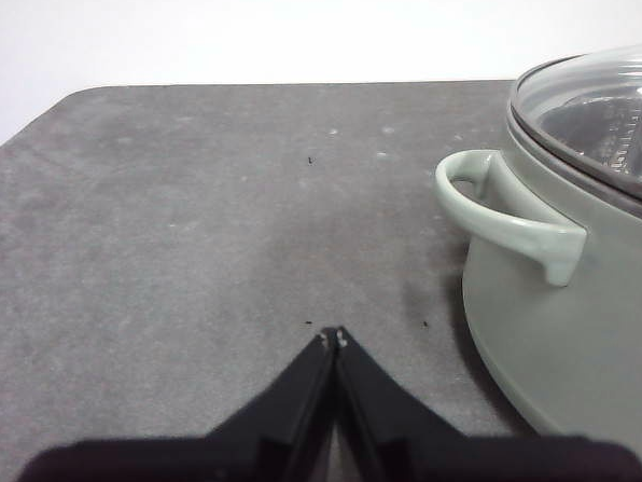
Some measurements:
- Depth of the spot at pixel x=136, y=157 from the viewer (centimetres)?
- ~51.8 cm
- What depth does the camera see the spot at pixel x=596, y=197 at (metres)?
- ~0.162 m
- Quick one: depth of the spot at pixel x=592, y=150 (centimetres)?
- ~27.2 cm
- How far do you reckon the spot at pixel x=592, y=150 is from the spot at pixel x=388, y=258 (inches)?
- ~5.9 in
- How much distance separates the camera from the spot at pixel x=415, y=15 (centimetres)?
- ~69.1 cm
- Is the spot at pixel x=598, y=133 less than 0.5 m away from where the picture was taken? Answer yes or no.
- yes
